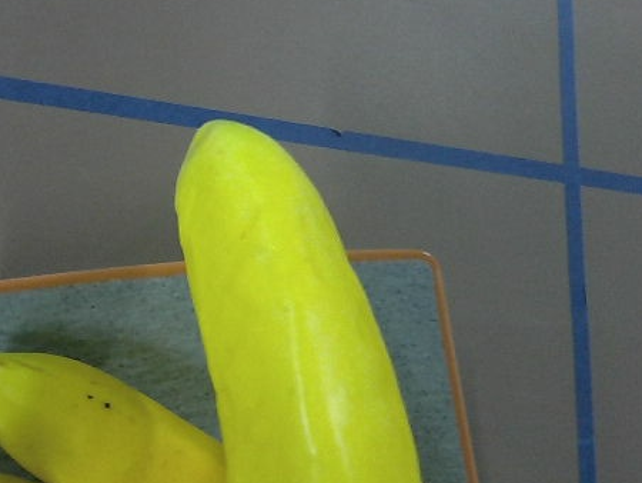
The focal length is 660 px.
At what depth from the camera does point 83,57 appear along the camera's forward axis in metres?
0.28

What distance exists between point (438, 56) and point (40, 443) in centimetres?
26.5

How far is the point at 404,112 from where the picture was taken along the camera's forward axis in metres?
0.34

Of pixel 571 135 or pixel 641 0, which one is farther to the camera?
pixel 641 0

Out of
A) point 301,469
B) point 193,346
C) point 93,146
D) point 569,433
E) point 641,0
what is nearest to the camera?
point 301,469

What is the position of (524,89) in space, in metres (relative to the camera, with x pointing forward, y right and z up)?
(0.364, 0.108, 0.081)

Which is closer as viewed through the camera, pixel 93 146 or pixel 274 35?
pixel 93 146

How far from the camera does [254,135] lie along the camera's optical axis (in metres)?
0.18

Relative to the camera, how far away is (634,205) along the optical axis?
37.8cm

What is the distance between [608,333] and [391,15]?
0.20m

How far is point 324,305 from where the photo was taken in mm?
148

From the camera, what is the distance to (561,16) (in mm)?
381

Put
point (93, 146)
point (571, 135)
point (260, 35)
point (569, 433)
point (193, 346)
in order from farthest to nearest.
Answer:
1. point (571, 135)
2. point (569, 433)
3. point (260, 35)
4. point (93, 146)
5. point (193, 346)

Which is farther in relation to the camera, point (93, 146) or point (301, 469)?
point (93, 146)

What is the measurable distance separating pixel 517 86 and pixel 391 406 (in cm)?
26.4

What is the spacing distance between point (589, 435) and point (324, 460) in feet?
0.84

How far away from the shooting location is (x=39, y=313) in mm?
207

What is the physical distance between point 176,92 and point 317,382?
0.20 m

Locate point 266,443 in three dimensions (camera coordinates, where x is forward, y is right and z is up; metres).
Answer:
(0.138, -0.012, -0.042)

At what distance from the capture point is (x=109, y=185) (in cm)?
27.7

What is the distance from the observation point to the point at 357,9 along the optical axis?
0.34 meters

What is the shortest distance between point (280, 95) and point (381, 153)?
5.7 centimetres

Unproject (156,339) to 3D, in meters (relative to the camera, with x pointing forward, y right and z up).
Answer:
(0.223, -0.056, -0.033)
